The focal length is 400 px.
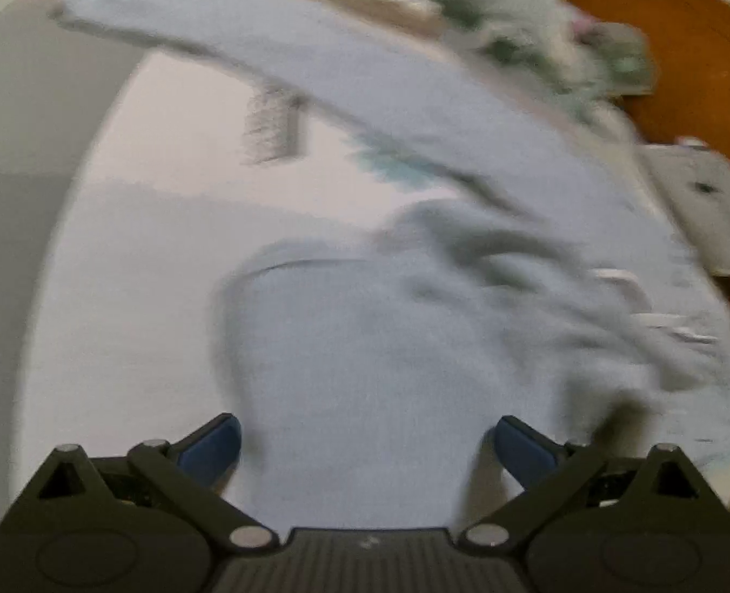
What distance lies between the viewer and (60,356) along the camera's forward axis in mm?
136

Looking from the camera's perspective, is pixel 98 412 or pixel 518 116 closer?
pixel 98 412

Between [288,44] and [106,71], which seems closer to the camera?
[106,71]

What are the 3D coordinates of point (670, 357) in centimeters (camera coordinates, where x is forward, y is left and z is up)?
(32.4, -31.4, -5.6)

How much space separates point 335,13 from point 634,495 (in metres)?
0.55

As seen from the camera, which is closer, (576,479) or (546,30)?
(576,479)

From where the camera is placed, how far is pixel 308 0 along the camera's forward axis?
1.369ft

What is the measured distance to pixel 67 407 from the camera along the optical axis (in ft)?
0.42

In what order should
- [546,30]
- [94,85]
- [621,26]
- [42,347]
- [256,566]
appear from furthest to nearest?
[621,26] > [546,30] > [94,85] > [42,347] > [256,566]

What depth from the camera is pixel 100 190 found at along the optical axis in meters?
0.18

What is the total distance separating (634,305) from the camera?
12.58 inches

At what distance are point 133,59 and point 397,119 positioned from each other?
0.755 feet

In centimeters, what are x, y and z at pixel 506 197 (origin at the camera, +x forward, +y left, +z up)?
(32.4, -12.0, 8.6)

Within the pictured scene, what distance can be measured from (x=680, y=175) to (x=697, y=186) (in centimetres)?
7.2

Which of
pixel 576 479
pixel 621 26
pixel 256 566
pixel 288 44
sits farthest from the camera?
pixel 621 26

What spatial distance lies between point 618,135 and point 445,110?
2.288 ft

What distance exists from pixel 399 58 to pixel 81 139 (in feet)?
1.16

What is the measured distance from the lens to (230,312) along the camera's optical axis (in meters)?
0.18

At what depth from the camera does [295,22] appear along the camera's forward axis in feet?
1.19

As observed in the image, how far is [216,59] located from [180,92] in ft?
0.20

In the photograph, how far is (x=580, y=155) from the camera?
0.48 m

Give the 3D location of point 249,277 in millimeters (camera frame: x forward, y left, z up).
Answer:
(193, 57, 10)

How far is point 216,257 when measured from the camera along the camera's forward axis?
7.59 inches
